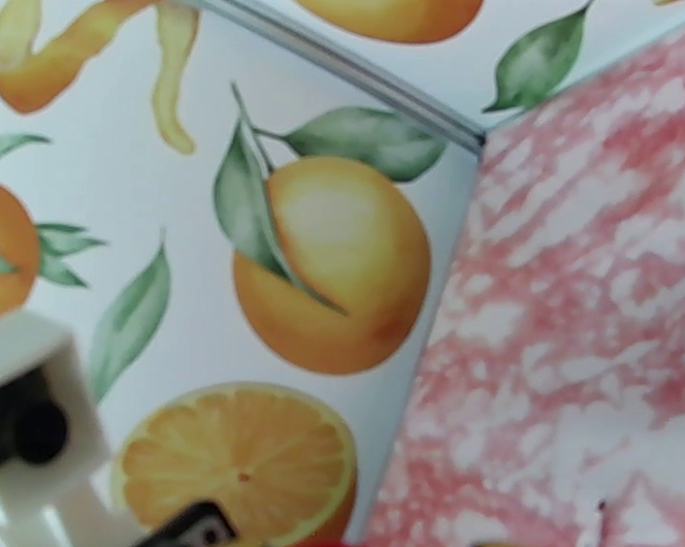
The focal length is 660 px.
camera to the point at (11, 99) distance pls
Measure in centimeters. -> Approximately 68.7 cm
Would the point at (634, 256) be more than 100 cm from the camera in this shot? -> No
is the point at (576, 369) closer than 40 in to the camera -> Yes
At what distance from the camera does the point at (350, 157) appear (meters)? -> Approximately 0.848 m
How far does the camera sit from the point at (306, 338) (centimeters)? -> Approximately 79.6 cm
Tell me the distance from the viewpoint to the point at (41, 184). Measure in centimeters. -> Approximately 69.5 cm
